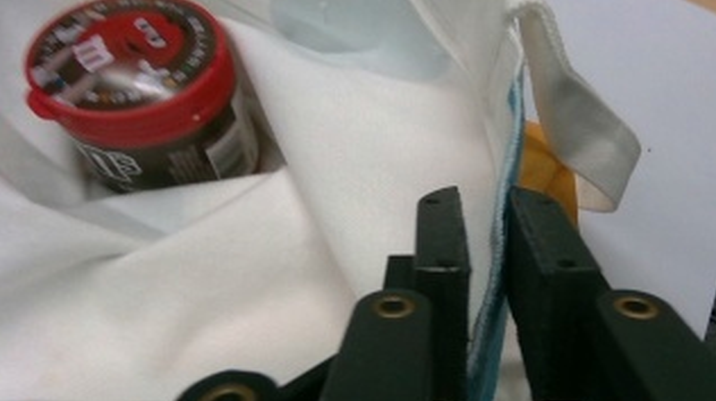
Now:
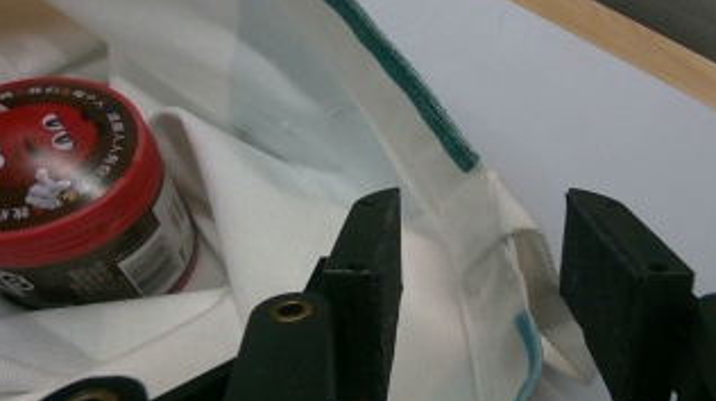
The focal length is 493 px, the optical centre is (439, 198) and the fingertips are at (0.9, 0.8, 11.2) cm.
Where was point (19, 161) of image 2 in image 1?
[124, 56]
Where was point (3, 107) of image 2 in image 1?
[101, 16]
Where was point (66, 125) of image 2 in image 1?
[156, 28]
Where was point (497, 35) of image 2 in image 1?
out of view
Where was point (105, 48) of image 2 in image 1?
out of view
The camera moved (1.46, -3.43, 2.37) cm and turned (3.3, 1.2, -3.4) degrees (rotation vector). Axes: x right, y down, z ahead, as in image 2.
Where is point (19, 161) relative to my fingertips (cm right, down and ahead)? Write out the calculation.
Same point in image 1: (124, 56)
Lens distortion: small
Corrected for the turn = (124, 56) rotated by (-3.3, -1.2, 3.4) degrees = (123, 66)
Shift in x = 123 − 19 = 104 px
Pixels from centre = 123 − 439 = -316 px
Depth = (focal length × move right − pixels from centre × move ahead) ÷ shift = (493 × 1.46 − (-316) × 2.37) ÷ 104 = (719.78 − (-748.92)) ÷ 104 = 1468.7 ÷ 104 = 14.1 cm
Right of the camera ≈ -12.2 cm
Down from the camera ≈ -1.1 cm
Offset = (right, down, depth) − fingertips = (-12.2, -1.1, 14.1) − (0.9, 0.8, 11.2) = (-13.1, -1.9, 2.9) cm
If I closed now, would that point be between the fingertips? no
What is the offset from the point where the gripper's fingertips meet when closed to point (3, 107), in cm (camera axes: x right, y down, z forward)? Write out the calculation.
Same point in image 1: (101, 16)
Lens distortion: small
Corrected for the turn = (101, 16) rotated by (-3.3, -1.2, 3.4) degrees = (103, 26)
Shift in x = 103 − 3 = 100 px
Pixels from centre = 103 − 439 = -336 px
Depth = (focal length × move right − pixels from centre × move ahead) ÷ shift = (493 × 1.46 − (-336) × 2.37) ÷ 100 = (719.78 − (-796.32)) ÷ 100 = 1516.1 ÷ 100 = 15.2 cm
Right of the camera ≈ -13.6 cm
Down from the camera ≈ -2.8 cm
Offset = (right, down, depth) − fingertips = (-13.6, -2.8, 15.2) − (0.9, 0.8, 11.2) = (-14.5, -3.6, 4.0) cm
If I closed now, would that point be between the fingertips? no
